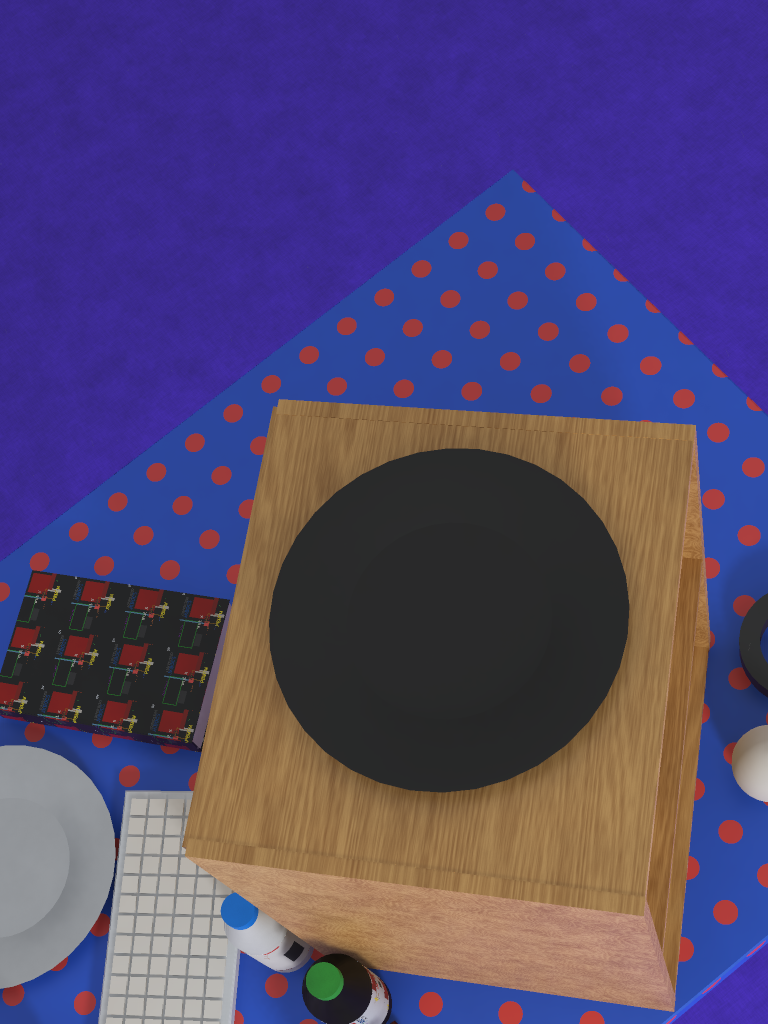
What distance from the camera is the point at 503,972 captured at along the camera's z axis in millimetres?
1474

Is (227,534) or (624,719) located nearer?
(624,719)

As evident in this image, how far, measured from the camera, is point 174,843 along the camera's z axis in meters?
1.668

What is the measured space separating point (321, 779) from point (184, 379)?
5.964 ft

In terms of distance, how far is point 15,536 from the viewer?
287.4cm

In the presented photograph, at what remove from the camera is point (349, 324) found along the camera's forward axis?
6.174 feet

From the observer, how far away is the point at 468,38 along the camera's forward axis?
3.099 m

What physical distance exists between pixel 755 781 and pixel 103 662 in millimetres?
655

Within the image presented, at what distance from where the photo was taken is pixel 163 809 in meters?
1.684

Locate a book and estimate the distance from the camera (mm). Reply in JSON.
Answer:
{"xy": [114, 660], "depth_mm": 1738}

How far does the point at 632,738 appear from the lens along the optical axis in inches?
45.46

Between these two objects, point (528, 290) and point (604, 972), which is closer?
point (604, 972)

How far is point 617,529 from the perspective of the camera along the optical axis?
3.990 ft

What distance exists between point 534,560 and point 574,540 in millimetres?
32

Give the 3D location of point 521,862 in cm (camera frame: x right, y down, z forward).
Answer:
(9.1, 23.2, 113.6)

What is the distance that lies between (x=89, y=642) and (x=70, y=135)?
5.532 feet

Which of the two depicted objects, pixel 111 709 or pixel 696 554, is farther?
pixel 111 709

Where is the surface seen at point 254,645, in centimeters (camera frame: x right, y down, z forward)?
(-9.3, 9.6, 123.5)
